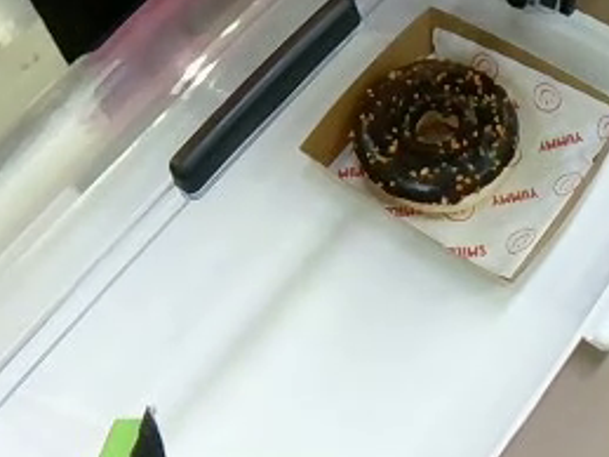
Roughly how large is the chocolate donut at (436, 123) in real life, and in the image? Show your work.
Physical span ≈ 8.8 cm
Opposite edges: (381, 79), (486, 184)
Span in pixels = √((486 - 381)² + (184 - 79)²) = 148 px
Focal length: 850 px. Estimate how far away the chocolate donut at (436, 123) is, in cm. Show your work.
Distance = focal length × physical span / span in pixels = 850 × 8.8 / 148 = 50.5 cm
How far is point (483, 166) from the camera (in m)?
0.466
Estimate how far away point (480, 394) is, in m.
0.424
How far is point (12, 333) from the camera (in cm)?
27.1
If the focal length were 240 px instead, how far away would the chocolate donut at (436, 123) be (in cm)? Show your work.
Distance = focal length × physical span / span in pixels = 240 × 8.8 / 148 = 14.3 cm
